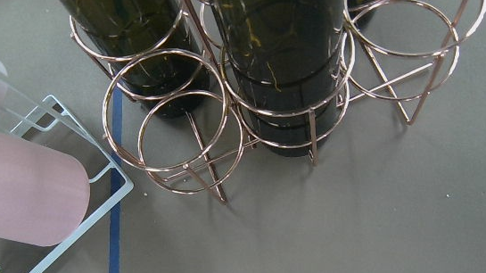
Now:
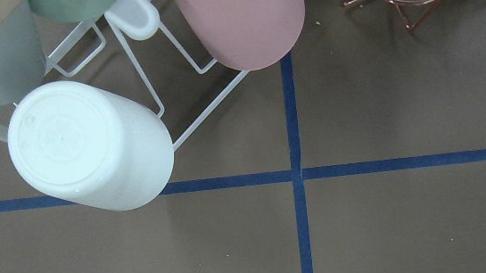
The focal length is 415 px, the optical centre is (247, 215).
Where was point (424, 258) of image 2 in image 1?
out of view
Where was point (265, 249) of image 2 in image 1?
out of view
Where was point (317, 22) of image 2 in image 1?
[145, 193]
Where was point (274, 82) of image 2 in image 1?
[102, 245]
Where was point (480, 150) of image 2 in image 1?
out of view
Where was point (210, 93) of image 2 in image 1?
[46, 252]
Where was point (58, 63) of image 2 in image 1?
out of view
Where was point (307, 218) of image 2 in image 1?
out of view
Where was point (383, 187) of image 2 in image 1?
out of view
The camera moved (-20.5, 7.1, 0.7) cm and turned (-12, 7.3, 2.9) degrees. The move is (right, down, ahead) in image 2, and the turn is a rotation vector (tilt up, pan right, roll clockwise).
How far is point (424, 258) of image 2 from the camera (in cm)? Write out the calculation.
Match in image 1: out of view, so can't triangulate
Estimated depth ~ 35.5 cm
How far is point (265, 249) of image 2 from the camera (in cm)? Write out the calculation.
Match in image 1: out of view, so can't triangulate
Estimated depth ~ 35.9 cm
